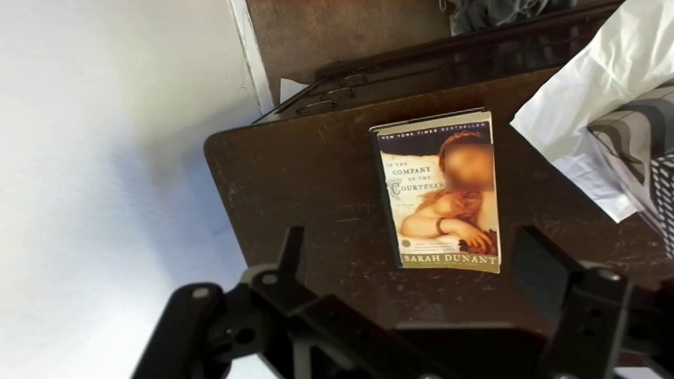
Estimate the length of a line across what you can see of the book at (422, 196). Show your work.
Real size ≈ 15.0 cm
Edge pixels: (383, 200), (495, 190)
Apparent size = √((495 - 383)² + (200 - 190)²) = 112 px
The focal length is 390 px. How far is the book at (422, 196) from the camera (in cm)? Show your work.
Distance from the camera = focal length · real size / apparent size = 390 · 15.0 / 112 = 52.2 cm
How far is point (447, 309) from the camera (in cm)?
62.9
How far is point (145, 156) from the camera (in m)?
0.82
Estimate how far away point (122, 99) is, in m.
0.79
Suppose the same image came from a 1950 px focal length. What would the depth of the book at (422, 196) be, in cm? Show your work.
Distance from the camera = focal length · real size / apparent size = 1950 · 15.0 / 112 = 261.2 cm
